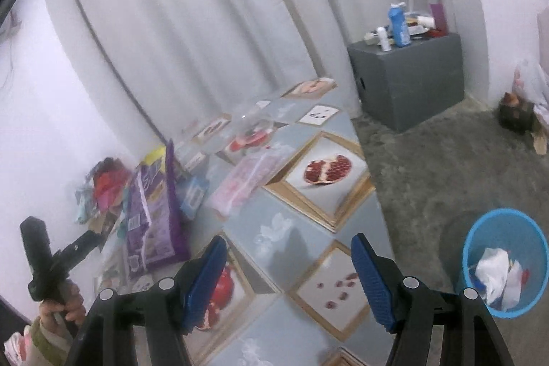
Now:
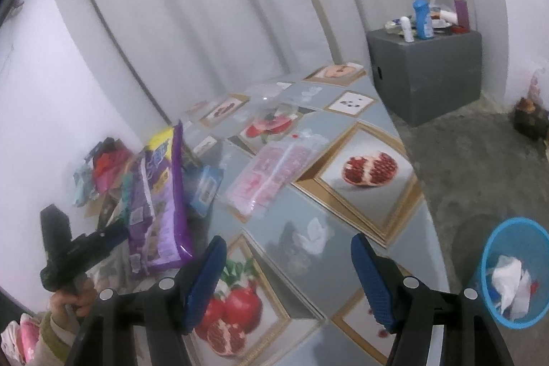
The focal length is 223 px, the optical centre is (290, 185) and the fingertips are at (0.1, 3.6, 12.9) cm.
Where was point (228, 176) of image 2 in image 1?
[213, 184]
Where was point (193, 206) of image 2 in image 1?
[183, 211]
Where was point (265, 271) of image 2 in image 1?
[238, 258]
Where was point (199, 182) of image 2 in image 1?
[188, 190]
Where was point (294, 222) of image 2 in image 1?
[262, 217]
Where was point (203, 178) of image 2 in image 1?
[191, 187]
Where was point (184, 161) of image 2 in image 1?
[176, 174]
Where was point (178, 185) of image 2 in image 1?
[171, 194]
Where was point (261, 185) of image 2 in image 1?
[238, 190]
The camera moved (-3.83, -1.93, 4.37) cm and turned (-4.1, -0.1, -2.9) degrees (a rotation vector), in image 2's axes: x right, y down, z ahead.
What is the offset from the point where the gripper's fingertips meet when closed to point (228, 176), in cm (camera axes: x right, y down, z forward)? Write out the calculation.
In image 1: (213, 184)
Lens distortion: too large to triangulate
Depth ≈ 31.6 cm
Right of the camera ≈ -9.0 cm
Down from the camera ≈ -1.3 cm
From the fingertips = (right, down, depth) - fingertips = (-9.0, -1.3, 31.6) - (0.1, 3.6, 12.9) = (-9.1, -4.9, 18.7) cm
Between the fingers? no
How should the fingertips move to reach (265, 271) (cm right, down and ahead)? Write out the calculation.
In image 1: (238, 258)
Lens distortion: small
Without the rotation = (238, 258) rotated by (4.1, 0.1, 2.9) degrees = (236, 238)
Parallax in y = 238 - 271 = -33 px
Pixels from centre = 238 - 185 = 53 px
Depth = (focal length × move down - pixels from centre × move ahead) / parallax = (223 × (-1.93) - 53 × 4.37) / (-33) = (-430.39 - 231.61) / (-33) = -662 / (-33) = 20.1 cm
Right of the camera ≈ -2.4 cm
Down from the camera ≈ 8.3 cm
From the fingertips = (right, down, depth) - fingertips = (-2.4, 8.3, 20.1) - (0.1, 3.6, 12.9) = (-2.5, 4.7, 7.2) cm
Between the fingers? no
